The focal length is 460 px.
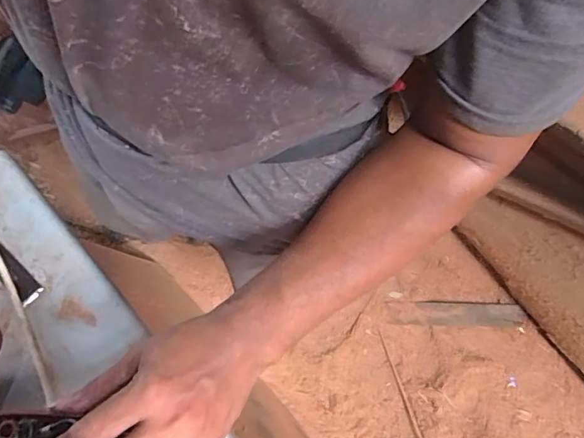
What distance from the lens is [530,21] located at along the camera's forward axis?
226 mm

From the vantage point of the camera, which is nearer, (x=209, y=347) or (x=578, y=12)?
(x=578, y=12)

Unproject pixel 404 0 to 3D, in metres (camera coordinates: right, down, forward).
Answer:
(0.053, -0.101, 0.210)

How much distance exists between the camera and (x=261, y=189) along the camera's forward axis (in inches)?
15.03

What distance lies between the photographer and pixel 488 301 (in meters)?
1.154

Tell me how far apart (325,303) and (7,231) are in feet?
1.310

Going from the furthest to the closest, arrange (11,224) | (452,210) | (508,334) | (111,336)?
(508,334) → (11,224) → (111,336) → (452,210)

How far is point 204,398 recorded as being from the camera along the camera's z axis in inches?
12.68

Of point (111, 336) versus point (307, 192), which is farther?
point (111, 336)

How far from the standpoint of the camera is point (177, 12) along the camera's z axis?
0.250 m

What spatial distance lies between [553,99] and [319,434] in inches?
39.74

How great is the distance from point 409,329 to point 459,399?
21.2 centimetres

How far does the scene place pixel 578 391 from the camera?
1.046 m

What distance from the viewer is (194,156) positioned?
33.6cm

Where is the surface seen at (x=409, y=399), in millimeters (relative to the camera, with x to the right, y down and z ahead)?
(299, 458, 1121)

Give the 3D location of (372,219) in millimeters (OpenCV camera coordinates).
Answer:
(62, 0, 347)

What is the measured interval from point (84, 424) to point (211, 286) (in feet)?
3.183

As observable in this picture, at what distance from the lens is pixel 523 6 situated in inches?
8.71

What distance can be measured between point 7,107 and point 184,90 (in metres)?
1.411

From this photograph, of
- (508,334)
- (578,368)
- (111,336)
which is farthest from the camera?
(508,334)

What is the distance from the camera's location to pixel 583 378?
1038mm

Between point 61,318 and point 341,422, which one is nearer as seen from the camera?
point 61,318

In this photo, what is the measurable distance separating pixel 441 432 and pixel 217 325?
92.4cm
